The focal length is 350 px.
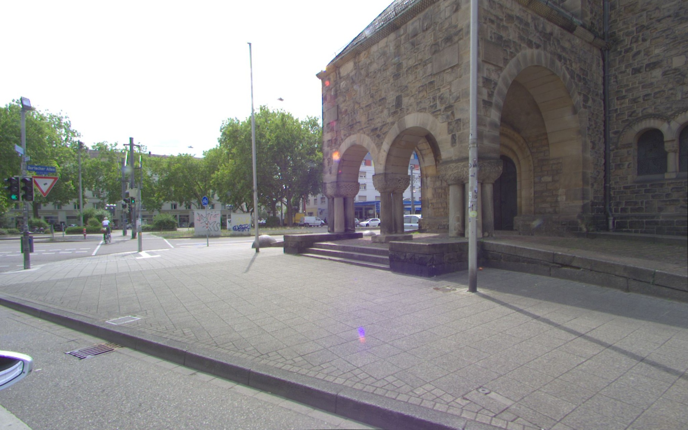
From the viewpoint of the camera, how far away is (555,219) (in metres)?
11.7

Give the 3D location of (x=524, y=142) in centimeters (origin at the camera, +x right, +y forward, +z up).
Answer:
(649, 1266, 273)

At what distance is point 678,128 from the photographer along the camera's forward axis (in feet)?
34.5

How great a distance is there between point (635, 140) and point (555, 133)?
2503 millimetres

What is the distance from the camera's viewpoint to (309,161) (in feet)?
189

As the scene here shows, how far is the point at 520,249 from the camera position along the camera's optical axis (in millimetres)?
7320

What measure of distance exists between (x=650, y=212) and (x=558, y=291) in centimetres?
818

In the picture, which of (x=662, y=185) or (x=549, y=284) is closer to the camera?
(x=549, y=284)

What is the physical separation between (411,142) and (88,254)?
16.3 meters

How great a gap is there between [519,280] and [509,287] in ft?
2.10

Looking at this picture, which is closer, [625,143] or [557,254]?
[557,254]

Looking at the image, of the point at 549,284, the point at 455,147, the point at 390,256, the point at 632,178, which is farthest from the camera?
the point at 632,178

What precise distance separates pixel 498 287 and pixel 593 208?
25.3ft

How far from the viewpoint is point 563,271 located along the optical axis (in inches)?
257

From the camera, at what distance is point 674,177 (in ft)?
34.9

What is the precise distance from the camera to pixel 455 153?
28.2 ft

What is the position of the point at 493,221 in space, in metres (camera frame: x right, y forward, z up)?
(3.64, 8.59, 0.01)

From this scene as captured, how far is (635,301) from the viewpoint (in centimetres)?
514

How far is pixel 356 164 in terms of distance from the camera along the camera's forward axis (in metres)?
13.4

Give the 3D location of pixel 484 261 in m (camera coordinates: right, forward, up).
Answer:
(3.18, 8.00, -0.88)

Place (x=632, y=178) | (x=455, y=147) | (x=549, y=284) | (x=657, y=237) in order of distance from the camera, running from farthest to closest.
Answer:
(x=632, y=178)
(x=657, y=237)
(x=455, y=147)
(x=549, y=284)

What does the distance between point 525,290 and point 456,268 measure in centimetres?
175

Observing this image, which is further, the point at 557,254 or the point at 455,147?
the point at 455,147
